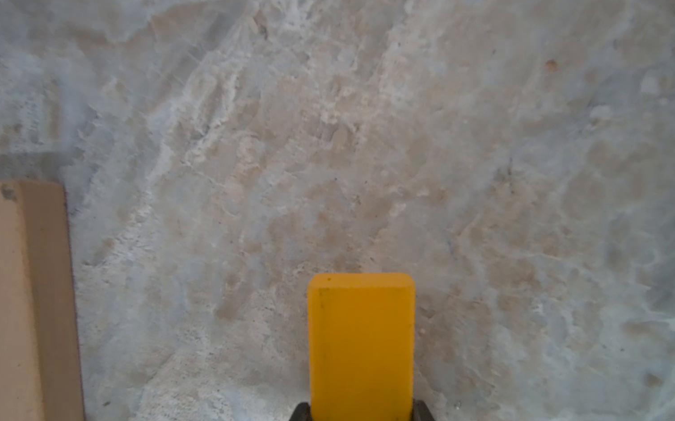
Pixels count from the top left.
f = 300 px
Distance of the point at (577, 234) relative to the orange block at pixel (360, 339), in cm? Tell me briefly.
8.0 cm
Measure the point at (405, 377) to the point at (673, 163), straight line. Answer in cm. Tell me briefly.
Best guess: 10.7 cm.
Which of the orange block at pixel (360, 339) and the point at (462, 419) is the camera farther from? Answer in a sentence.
It's the point at (462, 419).
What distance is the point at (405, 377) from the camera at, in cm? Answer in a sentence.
It's 7.7 cm away.
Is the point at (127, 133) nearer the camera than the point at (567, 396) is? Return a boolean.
False
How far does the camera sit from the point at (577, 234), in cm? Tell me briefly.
About 9.5 cm from the camera.
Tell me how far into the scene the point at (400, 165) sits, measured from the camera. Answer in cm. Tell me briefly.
Roughly 10.3 cm.
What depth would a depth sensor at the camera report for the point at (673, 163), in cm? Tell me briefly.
9.1 cm from the camera.
